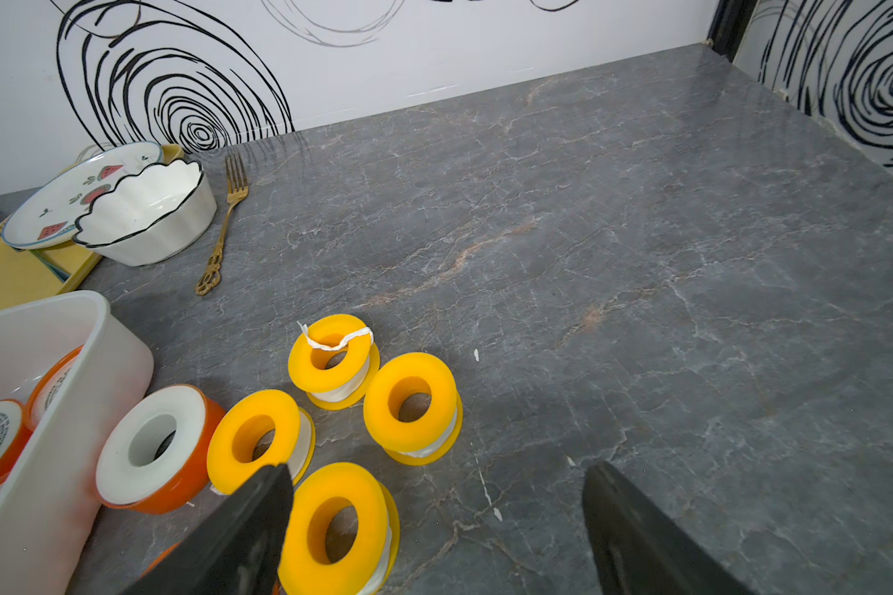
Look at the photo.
**Question:** Would telling the robot to swing its gripper leftward in the camera frame send it away from it or toward it, with respect to the fork at column 222, row 227?
[A] toward it
[B] away from it
**Answer:** [A] toward it

**Question:** Taking the yellow spool at column 337, row 529 as zero, is the gripper's sideways error toward the camera's right or left?
[A] left
[B] right
**Answer:** [B] right

